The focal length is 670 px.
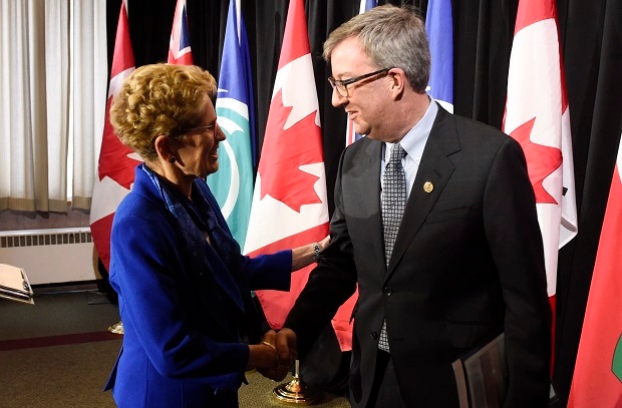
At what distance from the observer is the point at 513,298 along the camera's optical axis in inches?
55.2

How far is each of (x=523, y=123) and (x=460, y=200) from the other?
1131 millimetres

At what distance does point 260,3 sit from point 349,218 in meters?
3.26

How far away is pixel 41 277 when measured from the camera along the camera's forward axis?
582cm

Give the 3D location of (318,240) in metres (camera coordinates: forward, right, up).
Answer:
(3.35, 0.04, -0.18)

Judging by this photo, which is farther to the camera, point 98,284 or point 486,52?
point 98,284

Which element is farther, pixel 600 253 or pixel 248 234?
pixel 248 234

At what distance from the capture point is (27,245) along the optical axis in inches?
226

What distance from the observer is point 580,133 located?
8.82 ft

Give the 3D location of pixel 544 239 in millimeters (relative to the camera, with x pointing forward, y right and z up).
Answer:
(2393, 831, -125)

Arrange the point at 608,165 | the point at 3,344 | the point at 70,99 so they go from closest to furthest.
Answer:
the point at 608,165
the point at 3,344
the point at 70,99

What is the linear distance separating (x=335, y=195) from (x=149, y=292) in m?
0.64

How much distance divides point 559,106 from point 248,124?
1.99 meters

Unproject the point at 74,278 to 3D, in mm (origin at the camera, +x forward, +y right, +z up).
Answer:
(5938, -2088, -656)

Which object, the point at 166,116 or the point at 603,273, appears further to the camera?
the point at 603,273

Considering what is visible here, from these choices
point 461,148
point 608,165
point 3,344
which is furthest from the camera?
point 3,344

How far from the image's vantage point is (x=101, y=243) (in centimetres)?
458

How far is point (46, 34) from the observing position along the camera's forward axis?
5.75 m

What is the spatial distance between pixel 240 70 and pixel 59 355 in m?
2.14

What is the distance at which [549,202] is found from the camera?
7.73 ft

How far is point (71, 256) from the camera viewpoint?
5.88 meters

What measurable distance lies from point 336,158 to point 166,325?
8.73 feet

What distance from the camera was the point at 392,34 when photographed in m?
1.50
